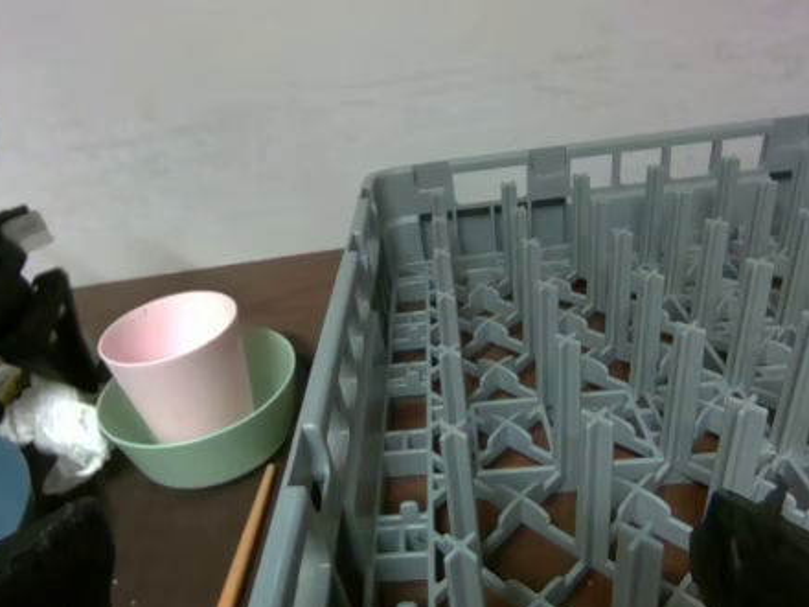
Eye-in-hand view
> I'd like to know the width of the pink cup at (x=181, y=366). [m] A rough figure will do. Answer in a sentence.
The breadth of the pink cup at (x=181, y=366) is about 0.06 m.
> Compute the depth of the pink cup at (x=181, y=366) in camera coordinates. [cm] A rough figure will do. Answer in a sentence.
From the viewpoint of this photo, the pink cup at (x=181, y=366) is 30 cm away.
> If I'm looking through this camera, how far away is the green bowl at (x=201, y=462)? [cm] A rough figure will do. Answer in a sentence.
The camera sees the green bowl at (x=201, y=462) at a depth of 32 cm.
